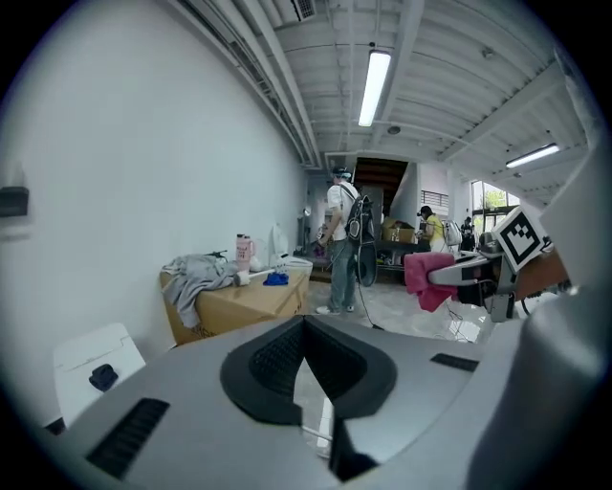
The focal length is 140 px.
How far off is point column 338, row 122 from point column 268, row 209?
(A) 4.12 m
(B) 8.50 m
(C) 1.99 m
(C)
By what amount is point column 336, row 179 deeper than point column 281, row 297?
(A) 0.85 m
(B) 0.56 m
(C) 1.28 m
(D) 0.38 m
(A)
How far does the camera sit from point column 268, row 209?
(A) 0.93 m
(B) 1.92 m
(B)
